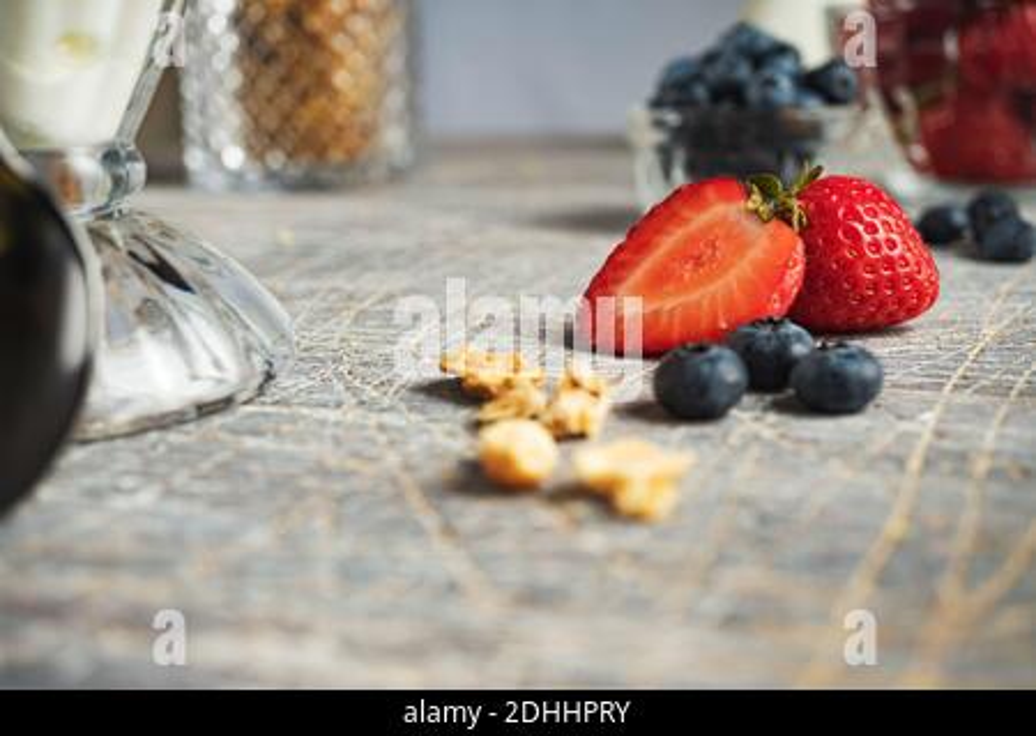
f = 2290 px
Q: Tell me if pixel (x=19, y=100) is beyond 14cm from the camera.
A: yes
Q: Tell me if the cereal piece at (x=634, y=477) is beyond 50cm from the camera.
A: no
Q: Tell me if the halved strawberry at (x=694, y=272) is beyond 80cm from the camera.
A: no
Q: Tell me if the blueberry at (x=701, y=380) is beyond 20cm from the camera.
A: yes
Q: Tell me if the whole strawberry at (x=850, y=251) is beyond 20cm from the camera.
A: yes
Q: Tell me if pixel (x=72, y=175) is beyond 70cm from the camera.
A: no
